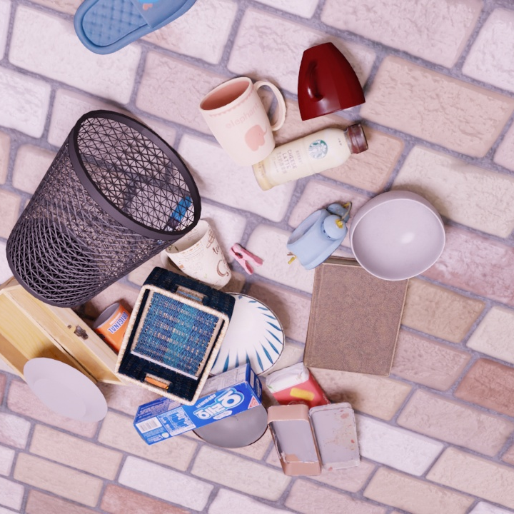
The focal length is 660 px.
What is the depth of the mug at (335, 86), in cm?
86.6
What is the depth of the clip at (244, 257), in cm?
106.0
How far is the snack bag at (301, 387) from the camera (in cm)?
117.2
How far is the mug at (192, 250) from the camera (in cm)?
106.0
